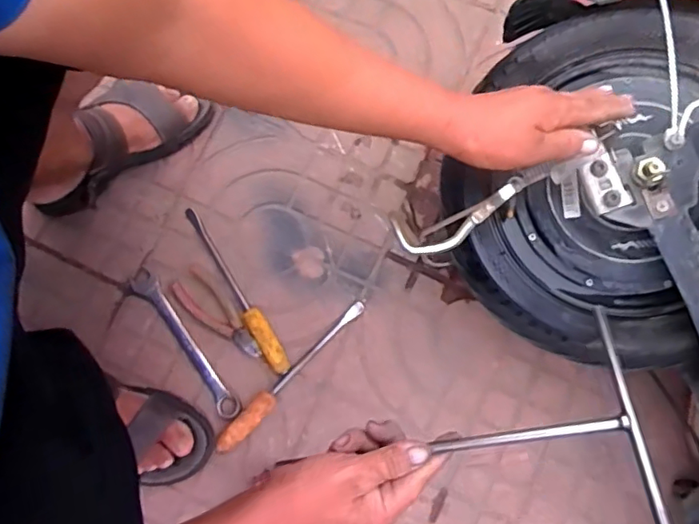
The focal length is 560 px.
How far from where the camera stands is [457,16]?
0.819 metres

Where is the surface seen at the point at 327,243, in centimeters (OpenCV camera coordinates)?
(-3.0, -2.6, 76.9)

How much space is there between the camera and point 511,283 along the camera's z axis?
57.5 centimetres

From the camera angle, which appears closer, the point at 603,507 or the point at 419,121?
the point at 419,121

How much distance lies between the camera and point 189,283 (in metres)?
0.761

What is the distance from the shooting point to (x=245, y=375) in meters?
0.743

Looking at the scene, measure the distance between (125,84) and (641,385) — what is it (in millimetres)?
803

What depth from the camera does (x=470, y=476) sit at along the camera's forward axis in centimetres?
71.9

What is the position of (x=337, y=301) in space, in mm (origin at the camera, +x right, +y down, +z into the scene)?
(-17, 54, 756)

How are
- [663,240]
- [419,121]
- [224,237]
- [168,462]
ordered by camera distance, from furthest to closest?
[224,237]
[168,462]
[663,240]
[419,121]

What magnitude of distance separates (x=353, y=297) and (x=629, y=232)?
13.74 inches

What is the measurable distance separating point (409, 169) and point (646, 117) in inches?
12.30

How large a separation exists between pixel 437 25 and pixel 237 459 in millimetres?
674

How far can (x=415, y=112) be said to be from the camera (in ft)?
1.415

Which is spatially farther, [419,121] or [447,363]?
[447,363]

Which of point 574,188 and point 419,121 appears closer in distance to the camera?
point 419,121

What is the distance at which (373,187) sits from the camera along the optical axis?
78.2 cm

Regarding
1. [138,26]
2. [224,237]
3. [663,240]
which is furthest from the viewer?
[224,237]

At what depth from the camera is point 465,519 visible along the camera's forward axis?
0.713 m

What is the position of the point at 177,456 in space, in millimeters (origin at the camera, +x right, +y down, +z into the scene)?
(-217, 245, 700)

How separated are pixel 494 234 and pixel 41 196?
574 mm

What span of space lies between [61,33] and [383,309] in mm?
539

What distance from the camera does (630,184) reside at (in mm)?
503
